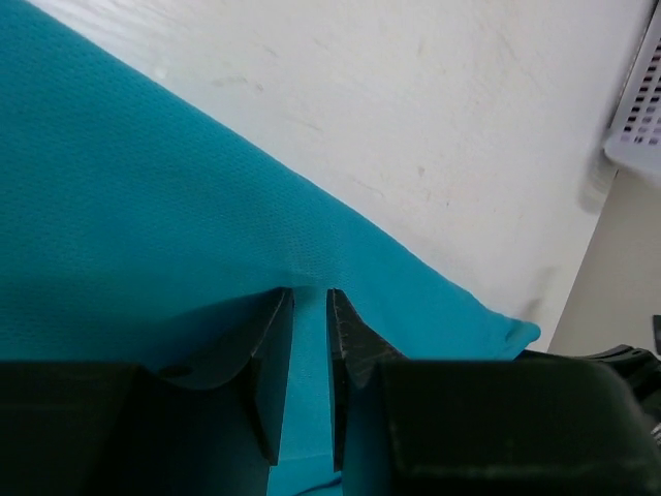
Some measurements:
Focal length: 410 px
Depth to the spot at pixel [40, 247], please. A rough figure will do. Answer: I'd estimate 86 millimeters.
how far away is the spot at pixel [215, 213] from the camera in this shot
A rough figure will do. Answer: It's 115 millimeters away.
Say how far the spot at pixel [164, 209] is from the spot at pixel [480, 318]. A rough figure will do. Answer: Approximately 269 millimeters.
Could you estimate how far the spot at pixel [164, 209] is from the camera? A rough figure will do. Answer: It's 104 millimeters away.
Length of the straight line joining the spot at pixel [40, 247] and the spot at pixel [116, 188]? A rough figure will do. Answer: They're about 20 millimeters apart.
